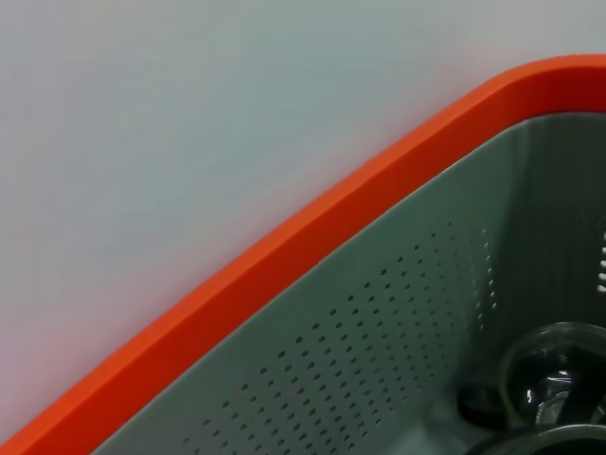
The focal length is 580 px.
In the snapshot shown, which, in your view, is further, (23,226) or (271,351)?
(271,351)

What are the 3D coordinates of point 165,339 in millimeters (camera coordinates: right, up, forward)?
(-47, -39, 207)

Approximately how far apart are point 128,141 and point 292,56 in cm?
6.5

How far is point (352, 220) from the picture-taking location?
0.238 m

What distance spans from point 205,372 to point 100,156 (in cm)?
9.3

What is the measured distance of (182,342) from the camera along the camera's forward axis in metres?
0.212

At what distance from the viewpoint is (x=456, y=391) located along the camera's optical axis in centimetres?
33.6

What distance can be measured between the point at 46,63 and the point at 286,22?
0.078 meters

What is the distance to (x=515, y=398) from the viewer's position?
31.5 centimetres

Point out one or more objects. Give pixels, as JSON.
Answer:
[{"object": "glass cup", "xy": [549, 371]}]

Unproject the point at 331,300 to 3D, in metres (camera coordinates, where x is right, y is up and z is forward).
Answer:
(0.015, -0.030, 0.252)

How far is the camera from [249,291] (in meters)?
0.221

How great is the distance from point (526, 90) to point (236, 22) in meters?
0.138

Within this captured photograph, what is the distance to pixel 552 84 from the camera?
0.827ft

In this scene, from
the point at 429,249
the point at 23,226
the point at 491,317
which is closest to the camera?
the point at 23,226

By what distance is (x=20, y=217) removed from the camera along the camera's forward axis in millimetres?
177

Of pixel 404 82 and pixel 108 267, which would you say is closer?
pixel 108 267

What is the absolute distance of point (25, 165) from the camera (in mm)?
171
